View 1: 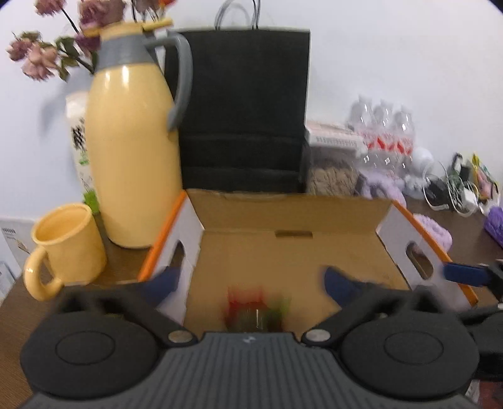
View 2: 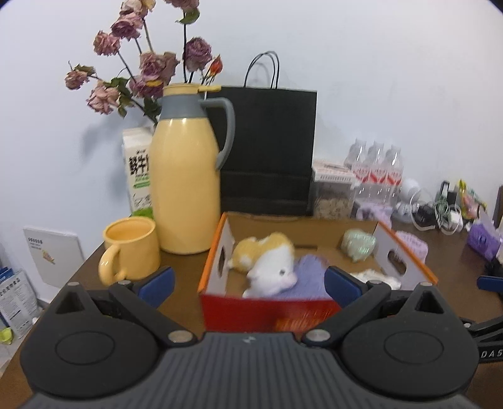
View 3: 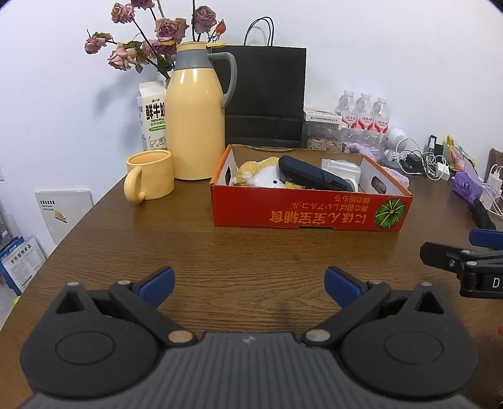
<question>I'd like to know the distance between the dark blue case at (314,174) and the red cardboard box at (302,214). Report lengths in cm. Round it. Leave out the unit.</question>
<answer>8</answer>
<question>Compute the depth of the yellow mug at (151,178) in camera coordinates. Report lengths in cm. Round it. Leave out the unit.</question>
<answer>42</answer>
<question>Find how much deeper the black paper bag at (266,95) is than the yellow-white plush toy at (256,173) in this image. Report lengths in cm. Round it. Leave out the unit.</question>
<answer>17</answer>
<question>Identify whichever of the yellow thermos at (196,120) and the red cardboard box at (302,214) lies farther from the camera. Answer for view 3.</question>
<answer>yellow thermos</answer>
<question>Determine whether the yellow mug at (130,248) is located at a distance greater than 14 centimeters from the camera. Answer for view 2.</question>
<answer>yes</answer>
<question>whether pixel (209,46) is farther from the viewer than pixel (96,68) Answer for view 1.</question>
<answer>yes</answer>
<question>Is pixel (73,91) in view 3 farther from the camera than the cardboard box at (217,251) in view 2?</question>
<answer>yes</answer>
